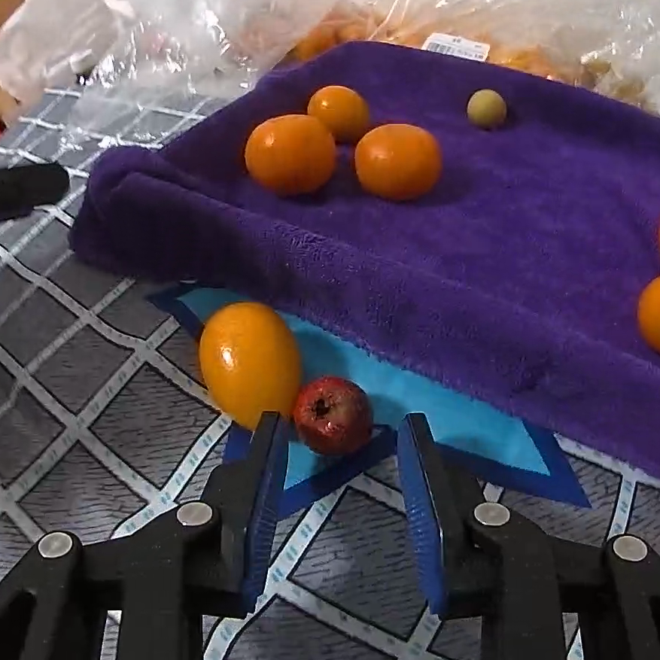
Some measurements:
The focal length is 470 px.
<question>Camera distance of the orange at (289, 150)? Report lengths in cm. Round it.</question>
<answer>19</answer>
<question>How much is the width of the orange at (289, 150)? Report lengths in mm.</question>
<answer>42</answer>
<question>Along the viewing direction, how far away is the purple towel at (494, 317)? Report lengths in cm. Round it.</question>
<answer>12</answer>
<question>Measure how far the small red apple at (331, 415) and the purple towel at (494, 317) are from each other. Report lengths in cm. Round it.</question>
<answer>5</answer>
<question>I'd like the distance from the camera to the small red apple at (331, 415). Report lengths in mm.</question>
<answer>126</answer>
